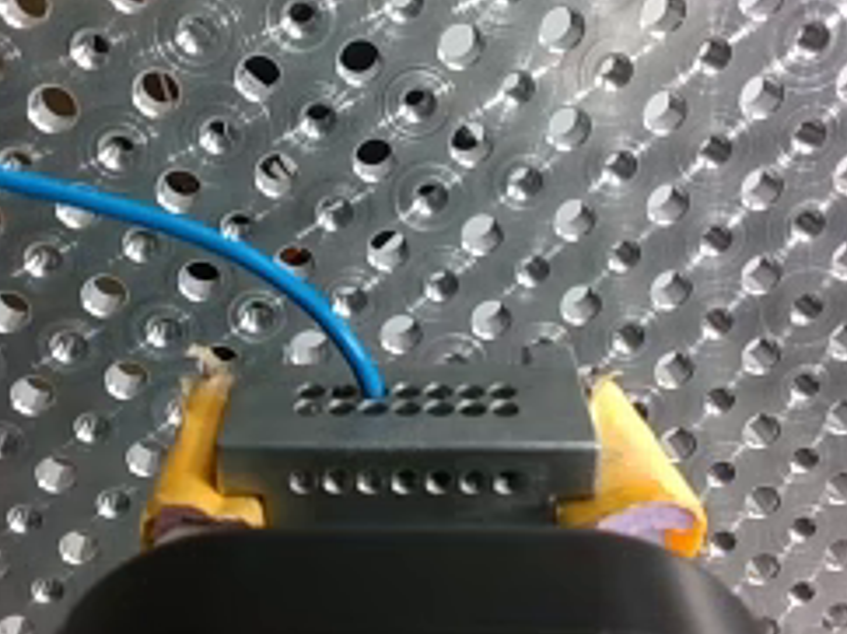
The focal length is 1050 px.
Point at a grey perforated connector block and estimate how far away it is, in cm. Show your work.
Pixel: (463, 450)
Opposite edges: (222, 444), (596, 444)
Size in the image = 596 - 222 = 374 px
True size ≈ 4.2 cm
Distance from the camera = focal length * true size / size in the image = 1050 * 4.2 / 374 = 11.8 cm
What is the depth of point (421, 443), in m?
0.116
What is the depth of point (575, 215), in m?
0.223
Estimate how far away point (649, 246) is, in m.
0.227
